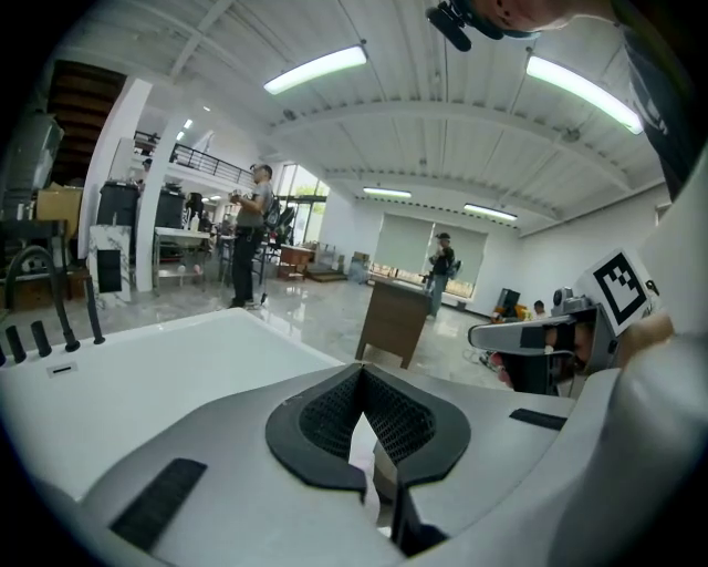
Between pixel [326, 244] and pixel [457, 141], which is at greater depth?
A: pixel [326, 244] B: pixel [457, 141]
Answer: A
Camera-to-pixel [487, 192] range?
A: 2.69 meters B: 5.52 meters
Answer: A
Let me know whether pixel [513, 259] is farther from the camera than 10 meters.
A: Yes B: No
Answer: B
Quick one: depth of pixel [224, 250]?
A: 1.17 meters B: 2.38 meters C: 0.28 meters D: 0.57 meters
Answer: B
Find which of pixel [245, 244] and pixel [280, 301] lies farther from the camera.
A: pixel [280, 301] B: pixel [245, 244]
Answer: A
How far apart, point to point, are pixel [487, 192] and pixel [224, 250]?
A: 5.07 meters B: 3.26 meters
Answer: A
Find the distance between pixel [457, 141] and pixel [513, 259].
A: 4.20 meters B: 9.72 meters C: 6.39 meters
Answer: A
